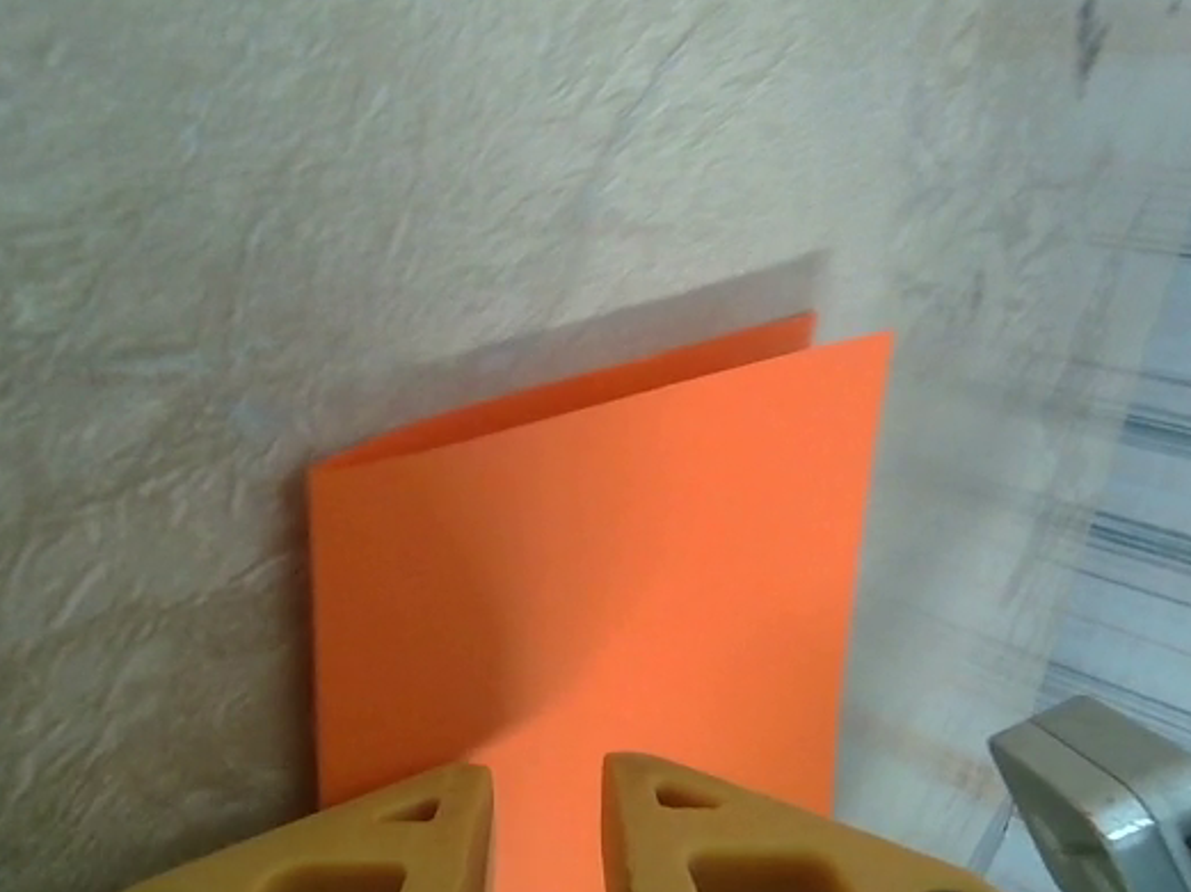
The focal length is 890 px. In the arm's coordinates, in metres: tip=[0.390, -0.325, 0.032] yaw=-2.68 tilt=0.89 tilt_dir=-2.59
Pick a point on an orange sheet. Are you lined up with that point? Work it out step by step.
Orange sheet: pixel (574, 570)
Where the gripper would land if lowered vertically: (492, 765)
Error right in the picture ≈ 0.013 m
Error up in the picture ≈ 0.019 m
Picture right, in the arm's axes = (cos(yaw), sin(yaw)) = (cos(-2.68), sin(-2.68)) = (-0.895, -0.445)
Picture up, in the arm's axes = (-sin(yaw), cos(yaw)) = (0.445, -0.895)
Move = error right × picture right + error up × picture up = 0.013 × (-0.895, -0.445) + 0.019 × (0.445, -0.895) = (-0.003, -0.023) m
Goal = tip + move = (0.390, -0.325) + (-0.003, -0.023) = (0.387, -0.348) m
Length of the move = √((-0.003)² + (-0.023)²) = 0.023 m
Lined up (within 0.02 m)? 0.023 ≥ 0.02, so no
